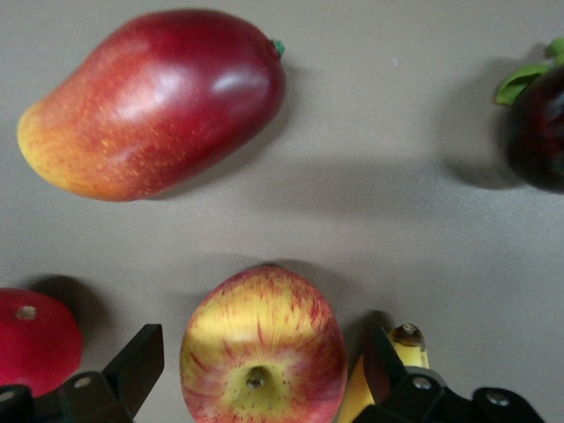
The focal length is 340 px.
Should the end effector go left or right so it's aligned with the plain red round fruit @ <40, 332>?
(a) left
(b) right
a
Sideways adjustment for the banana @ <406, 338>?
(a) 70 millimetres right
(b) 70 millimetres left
a
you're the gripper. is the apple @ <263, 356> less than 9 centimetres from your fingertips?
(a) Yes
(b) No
a
